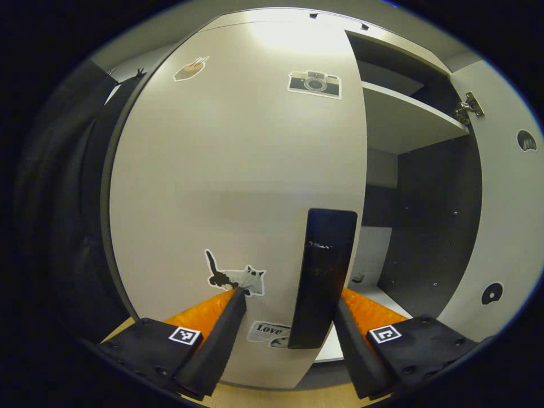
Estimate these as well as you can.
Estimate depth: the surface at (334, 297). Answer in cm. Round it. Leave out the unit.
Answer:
10
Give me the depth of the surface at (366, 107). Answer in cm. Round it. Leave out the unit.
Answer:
21
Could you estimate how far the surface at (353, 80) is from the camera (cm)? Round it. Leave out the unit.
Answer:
13
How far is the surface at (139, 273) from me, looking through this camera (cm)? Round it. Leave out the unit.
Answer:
14
